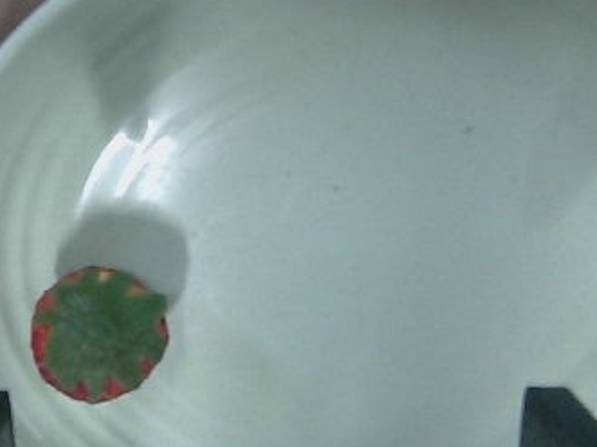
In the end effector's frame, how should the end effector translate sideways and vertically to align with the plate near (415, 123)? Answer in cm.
3.1 centimetres to the right / 5.1 centimetres up.
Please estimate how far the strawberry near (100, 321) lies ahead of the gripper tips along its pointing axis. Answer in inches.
1.1 inches.
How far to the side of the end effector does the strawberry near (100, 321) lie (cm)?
3.5 centimetres to the left.
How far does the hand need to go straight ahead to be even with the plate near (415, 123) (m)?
0.024 metres.
